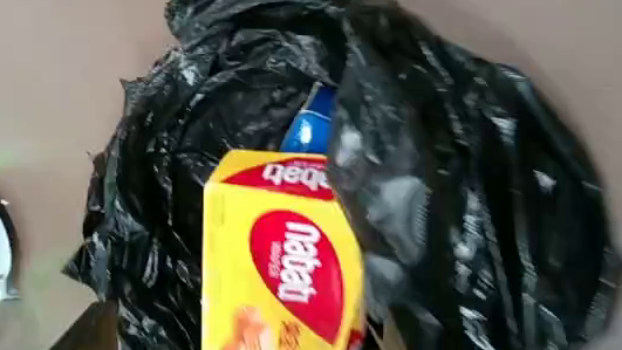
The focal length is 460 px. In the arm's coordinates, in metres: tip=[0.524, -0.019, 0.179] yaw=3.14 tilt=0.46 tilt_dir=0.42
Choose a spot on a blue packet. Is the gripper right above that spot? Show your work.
Blue packet: pixel (308, 123)
Where the gripper would land: (333, 216)
Gap right in the picture ≈ -0.025 m
Gap up in the picture ≈ 0.040 m
Picture right, in the arm's axes = (cos(yaw), sin(yaw)) = (cos(3.14), sin(3.14)) = (-1.000, 0.002)
Picture up, in the arm's axes = (-sin(yaw), cos(yaw)) = (-0.002, -1.000)
Move = gap right × picture right + gap up × picture up = -0.025 × (-1.000, 0.002) + 0.040 × (-0.002, -1.000) = (0.025, -0.040) m
Goal = tip + move = (0.524, -0.019) + (0.025, -0.040) = (0.549, -0.059) m
Distance to move = √(0.025² + (-0.040)²) = 0.047 m
Lined up (within 0.02 m)? 0.047 ≥ 0.02, so no
